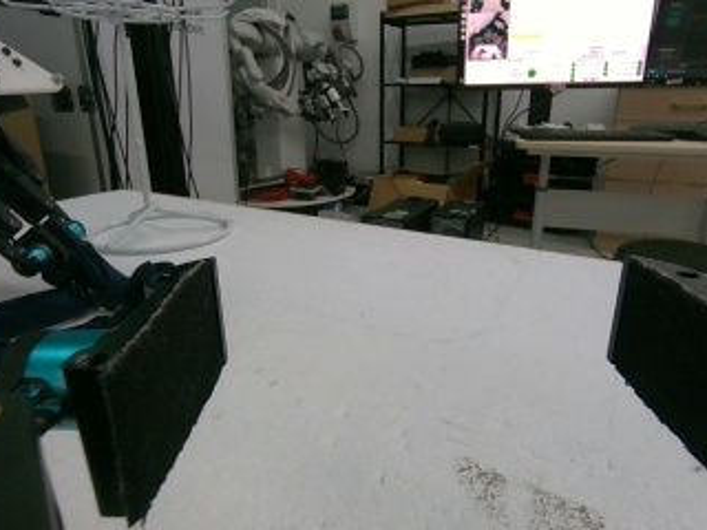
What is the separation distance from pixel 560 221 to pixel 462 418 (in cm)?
179.4

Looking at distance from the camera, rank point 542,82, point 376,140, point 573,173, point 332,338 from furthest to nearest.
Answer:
point 376,140 → point 573,173 → point 542,82 → point 332,338

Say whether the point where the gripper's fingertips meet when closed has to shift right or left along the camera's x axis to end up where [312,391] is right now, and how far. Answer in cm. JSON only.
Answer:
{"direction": "left", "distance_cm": 3.1}

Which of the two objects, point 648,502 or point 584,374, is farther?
point 584,374

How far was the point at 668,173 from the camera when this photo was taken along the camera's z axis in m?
2.203

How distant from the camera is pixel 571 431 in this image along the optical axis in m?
0.198

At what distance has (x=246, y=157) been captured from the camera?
2888mm

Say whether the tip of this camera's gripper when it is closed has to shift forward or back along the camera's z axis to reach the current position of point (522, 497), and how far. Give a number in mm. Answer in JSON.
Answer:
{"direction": "forward", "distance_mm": 55}

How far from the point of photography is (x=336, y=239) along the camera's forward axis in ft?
1.518

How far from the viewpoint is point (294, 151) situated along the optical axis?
303.0 cm

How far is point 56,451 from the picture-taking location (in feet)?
0.634

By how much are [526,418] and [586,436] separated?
24mm

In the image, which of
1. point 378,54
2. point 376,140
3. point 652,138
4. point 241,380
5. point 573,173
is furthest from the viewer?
point 376,140

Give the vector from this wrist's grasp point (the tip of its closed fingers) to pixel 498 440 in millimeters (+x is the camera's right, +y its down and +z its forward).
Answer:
(47, 65, 82)

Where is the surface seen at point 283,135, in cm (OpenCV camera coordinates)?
(-41.8, -78.2, 291.3)

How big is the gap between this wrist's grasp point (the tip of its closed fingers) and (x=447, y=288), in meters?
0.241

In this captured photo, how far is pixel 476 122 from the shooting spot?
293.5cm

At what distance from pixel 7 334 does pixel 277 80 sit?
9.058 ft

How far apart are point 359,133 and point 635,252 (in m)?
2.568

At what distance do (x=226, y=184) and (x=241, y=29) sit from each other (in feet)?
3.021

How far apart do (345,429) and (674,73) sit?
1.802 meters

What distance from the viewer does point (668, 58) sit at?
59.23 inches

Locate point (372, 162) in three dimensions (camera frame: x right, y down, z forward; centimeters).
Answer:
(13.8, -74.2, 346.6)

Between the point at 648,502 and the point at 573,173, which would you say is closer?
the point at 648,502

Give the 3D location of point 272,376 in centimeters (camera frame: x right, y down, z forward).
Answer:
(-4.0, 5.6, 24.2)

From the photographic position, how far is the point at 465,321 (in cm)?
29.7

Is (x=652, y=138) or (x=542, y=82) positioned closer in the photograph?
(x=652, y=138)
